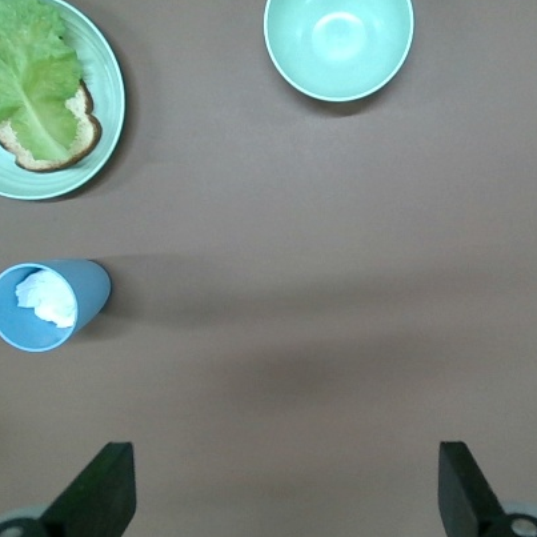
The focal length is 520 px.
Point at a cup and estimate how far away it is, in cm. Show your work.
Pixel: (16, 324)
Opposite edges: (48, 260), (48, 349)
Apparent size = 349 − 260 = 89 px
Real size ≈ 8.3 cm
Depth = focal length × real size ÷ apparent size = 520 × 8.3 ÷ 89 = 48.5 cm
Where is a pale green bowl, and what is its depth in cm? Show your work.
Pixel: (339, 21)
Opposite edges: (264, 23), (412, 23)
Apparent size = 412 − 264 = 148 px
Real size ≈ 13.6 cm
Depth = focal length × real size ÷ apparent size = 520 × 13.6 ÷ 148 = 47.8 cm
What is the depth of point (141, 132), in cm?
53.0
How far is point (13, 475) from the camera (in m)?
0.586
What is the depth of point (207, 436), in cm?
57.9
